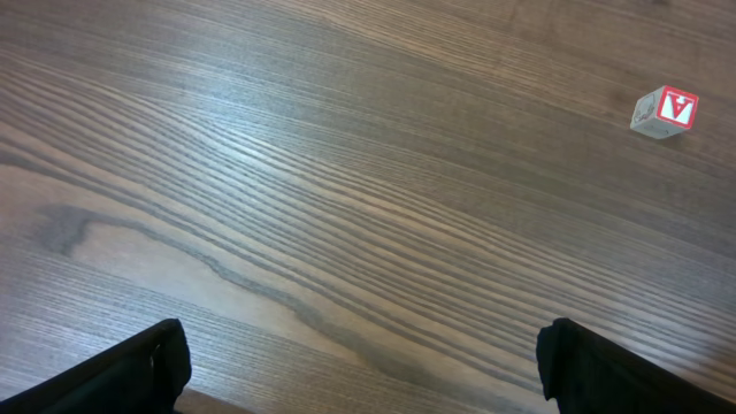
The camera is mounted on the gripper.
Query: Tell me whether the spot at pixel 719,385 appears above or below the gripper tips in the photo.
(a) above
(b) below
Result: (b)
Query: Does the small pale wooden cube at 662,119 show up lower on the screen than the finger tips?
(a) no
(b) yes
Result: (a)
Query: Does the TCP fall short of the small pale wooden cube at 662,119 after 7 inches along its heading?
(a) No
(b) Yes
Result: (b)
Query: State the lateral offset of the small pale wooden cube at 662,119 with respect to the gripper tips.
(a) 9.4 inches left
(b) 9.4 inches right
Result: (b)
